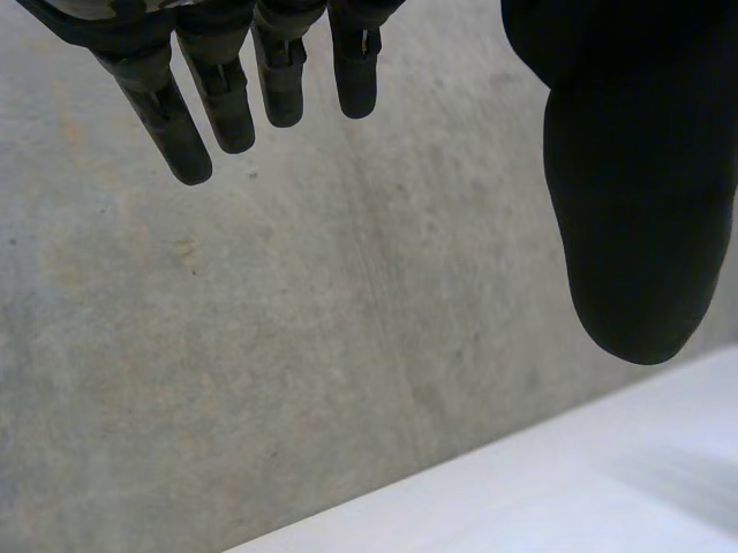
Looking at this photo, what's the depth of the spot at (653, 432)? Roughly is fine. 24 inches
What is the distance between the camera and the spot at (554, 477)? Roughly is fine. 22 inches
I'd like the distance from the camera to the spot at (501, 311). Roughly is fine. 29 inches
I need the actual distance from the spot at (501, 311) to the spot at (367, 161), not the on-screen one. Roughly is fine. 12 inches
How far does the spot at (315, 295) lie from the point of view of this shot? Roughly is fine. 26 inches
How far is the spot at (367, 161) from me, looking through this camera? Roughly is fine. 27 inches
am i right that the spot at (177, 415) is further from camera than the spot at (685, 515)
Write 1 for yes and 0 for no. 1
